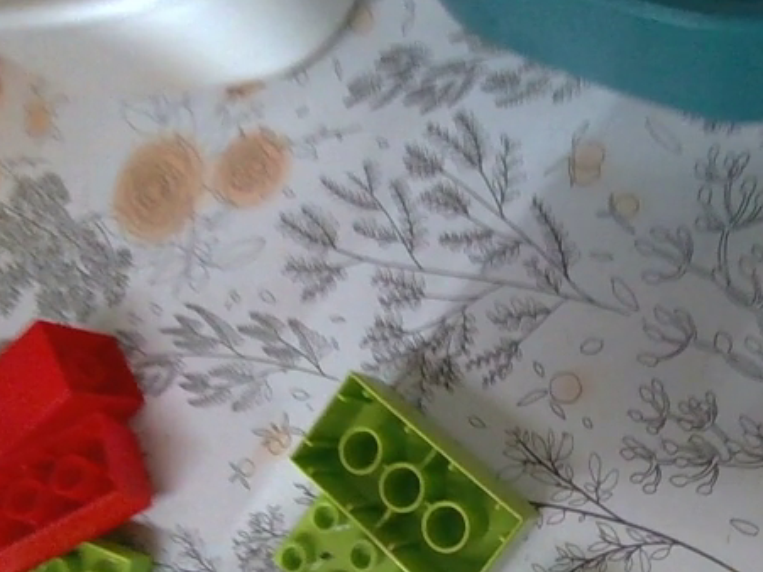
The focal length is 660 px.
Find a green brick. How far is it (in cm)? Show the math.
Position in the image: (433, 508)
Opposite edges: (322, 418), (493, 562)
Size in the image = sqrt((493 - 322)**2 + (562 - 418)**2) = 224 px
True size ~ 6.2 cm
Distance = focal length * true size / size in the image = 660 * 6.2 / 224 = 18.3 cm
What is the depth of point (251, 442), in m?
0.219
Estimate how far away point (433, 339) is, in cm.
20.3
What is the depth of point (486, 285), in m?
0.200
